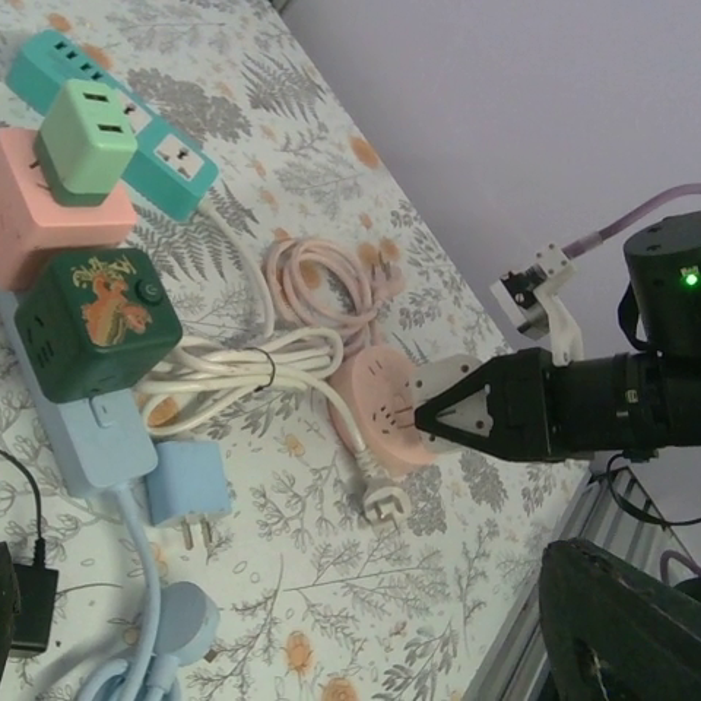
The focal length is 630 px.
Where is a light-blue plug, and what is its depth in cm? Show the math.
Position in the image: (190, 489)
Edges: (148, 499), (228, 489)
Size in the image = sqrt((228 - 148)**2 + (499 - 489)**2) = 81 px
Physical size ~ 4.5 cm
Distance = focal length * physical size / size in the image = 630 * 4.5 / 81 = 35.0 cm
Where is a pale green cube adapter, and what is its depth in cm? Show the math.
Position in the image: (92, 139)
Edges: (55, 197), (115, 90)
Size in the image = sqrt((115 - 55)**2 + (197 - 90)**2) = 123 px
Physical size ~ 5.7 cm
Distance = focal length * physical size / size in the image = 630 * 5.7 / 123 = 29.2 cm
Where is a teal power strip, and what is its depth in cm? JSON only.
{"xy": [154, 132], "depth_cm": 46.6}
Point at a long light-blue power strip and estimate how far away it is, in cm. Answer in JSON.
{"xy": [100, 440], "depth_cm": 32.4}
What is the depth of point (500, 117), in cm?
70.6
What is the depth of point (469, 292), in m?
0.716
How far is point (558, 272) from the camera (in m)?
0.385
